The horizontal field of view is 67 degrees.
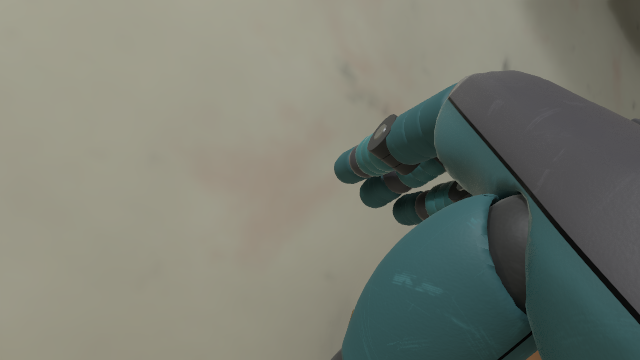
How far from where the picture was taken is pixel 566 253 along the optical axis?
6.5 cm

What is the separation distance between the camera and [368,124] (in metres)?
0.607

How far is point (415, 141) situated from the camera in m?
0.148

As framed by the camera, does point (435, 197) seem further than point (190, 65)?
No

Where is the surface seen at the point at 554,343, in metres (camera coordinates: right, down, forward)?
(0.032, 0.022, 0.066)

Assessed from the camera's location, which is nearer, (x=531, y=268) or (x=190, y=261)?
(x=531, y=268)

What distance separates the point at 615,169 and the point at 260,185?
46.9 centimetres

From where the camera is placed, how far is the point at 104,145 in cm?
43.9

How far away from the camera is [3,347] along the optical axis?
0.396 metres

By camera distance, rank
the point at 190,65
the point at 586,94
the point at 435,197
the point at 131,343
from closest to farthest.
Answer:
the point at 435,197 < the point at 131,343 < the point at 190,65 < the point at 586,94

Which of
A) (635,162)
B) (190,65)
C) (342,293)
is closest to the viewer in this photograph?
(635,162)

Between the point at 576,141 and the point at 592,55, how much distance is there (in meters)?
0.971

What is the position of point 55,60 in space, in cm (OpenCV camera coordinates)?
(-22.8, -10.3, 41.8)

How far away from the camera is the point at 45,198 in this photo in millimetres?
413

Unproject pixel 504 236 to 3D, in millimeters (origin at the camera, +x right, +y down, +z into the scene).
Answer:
(30, 9, 79)

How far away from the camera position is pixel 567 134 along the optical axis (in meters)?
0.081

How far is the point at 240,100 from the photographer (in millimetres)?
512

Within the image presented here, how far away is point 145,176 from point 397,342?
1.361 ft

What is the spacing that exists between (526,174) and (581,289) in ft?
0.085

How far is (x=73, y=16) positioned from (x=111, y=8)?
0.034 metres

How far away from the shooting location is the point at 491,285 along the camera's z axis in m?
0.077

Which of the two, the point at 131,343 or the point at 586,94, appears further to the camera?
the point at 586,94

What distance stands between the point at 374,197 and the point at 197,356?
35.6cm
